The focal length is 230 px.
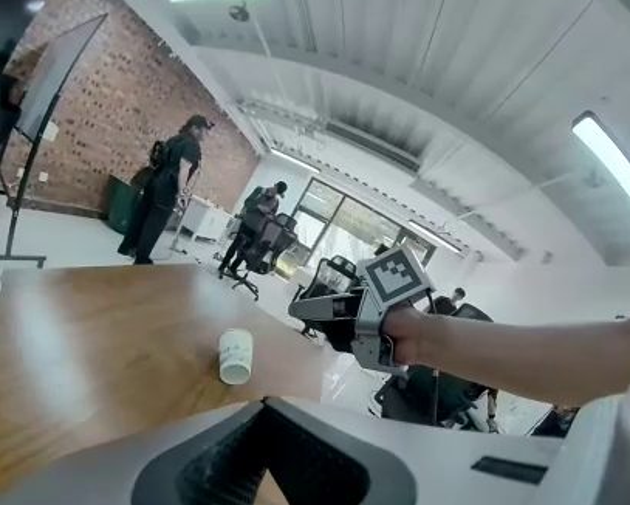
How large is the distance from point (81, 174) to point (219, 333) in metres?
2.987

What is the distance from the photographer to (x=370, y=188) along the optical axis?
5.242 m

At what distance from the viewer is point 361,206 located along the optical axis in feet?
17.400

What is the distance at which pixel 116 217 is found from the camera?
7.302ft

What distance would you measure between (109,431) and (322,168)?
558.2 centimetres

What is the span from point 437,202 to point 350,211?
194.0cm

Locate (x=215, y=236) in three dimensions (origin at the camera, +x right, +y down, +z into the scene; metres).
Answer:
(-2.089, -0.379, 4.678)

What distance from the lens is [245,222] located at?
325.1 cm

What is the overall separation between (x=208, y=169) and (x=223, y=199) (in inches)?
41.61

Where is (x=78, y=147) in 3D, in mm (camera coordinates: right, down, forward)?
(-2490, -1261, 1662)

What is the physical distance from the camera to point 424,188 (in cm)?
382.9

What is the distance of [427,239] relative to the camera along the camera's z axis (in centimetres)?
519.2

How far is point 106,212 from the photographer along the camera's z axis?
2360 millimetres

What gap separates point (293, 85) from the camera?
3.012 meters

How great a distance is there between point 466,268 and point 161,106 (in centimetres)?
647.3

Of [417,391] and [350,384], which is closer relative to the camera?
[417,391]

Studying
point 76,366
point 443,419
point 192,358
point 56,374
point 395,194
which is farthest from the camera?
point 395,194

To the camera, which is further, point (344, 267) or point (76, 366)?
point (344, 267)

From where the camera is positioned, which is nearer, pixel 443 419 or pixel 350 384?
pixel 443 419

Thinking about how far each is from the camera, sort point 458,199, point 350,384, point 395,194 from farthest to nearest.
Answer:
point 395,194, point 458,199, point 350,384

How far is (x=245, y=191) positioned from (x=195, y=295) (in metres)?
5.369

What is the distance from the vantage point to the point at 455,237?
507.5 centimetres

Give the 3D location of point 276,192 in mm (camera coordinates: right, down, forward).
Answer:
(-565, -911, 3478)
